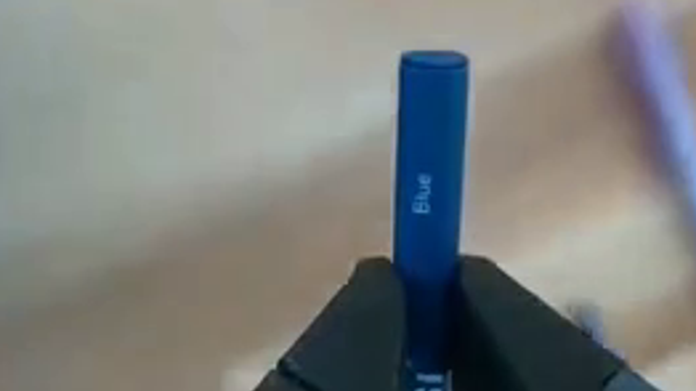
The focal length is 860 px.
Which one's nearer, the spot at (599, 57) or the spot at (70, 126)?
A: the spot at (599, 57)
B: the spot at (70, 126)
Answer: B
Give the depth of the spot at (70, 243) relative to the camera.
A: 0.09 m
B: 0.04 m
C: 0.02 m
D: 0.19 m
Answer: D
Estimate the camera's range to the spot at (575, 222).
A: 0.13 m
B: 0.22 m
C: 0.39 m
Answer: B
